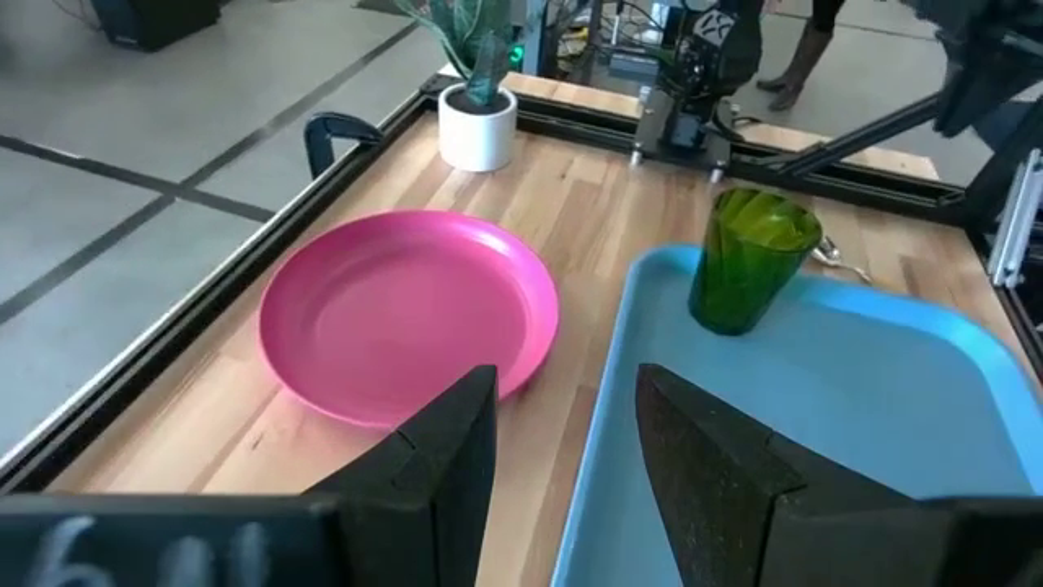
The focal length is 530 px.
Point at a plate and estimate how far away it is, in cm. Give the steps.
Location: (411, 299)
Edges: (264, 355), (548, 275)
Size in pixels = √((548 − 264)² + (355 − 275)²) = 295 px
Physical size ≈ 24.7 cm
Distance = focal length × physical size / size in pixels = 530 × 24.7 / 295 = 44.4 cm
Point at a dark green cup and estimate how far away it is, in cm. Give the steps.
Location: (761, 230)
Edges: (694, 316), (784, 199)
Size in pixels = √((784 − 694)² + (316 − 199)²) = 148 px
Physical size ≈ 13.0 cm
Distance = focal length × physical size / size in pixels = 530 × 13.0 / 148 = 46.6 cm
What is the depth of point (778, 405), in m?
0.44
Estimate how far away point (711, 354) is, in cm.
47.9
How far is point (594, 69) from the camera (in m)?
2.30
